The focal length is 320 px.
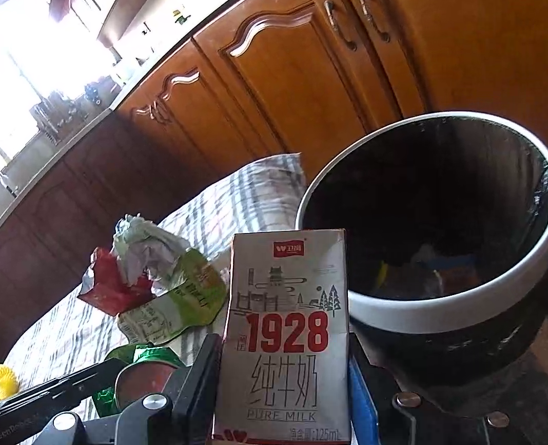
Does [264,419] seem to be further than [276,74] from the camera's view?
No

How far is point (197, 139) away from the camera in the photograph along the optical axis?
3.720ft

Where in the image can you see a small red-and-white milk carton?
(286, 344)

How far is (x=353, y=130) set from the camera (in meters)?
0.689

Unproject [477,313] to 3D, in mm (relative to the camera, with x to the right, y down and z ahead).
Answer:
(101, 42, 129)

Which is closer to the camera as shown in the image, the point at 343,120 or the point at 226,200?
the point at 226,200

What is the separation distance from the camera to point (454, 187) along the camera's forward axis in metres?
0.276

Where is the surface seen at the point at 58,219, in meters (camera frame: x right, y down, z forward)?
(-1.028, -0.045, 1.262)

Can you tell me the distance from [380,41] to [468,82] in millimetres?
171

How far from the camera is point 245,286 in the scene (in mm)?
117

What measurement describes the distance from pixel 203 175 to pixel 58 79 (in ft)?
4.195

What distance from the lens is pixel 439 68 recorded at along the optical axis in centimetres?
45.1

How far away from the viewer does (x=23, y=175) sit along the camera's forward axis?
1.416 metres

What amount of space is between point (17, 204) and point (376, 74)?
4.976 ft

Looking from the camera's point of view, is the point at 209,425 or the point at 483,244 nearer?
the point at 209,425

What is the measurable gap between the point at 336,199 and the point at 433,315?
0.155 meters

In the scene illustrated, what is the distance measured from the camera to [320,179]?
0.883 ft

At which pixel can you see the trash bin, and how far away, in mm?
(425, 312), 136 mm

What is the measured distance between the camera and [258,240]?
126 millimetres
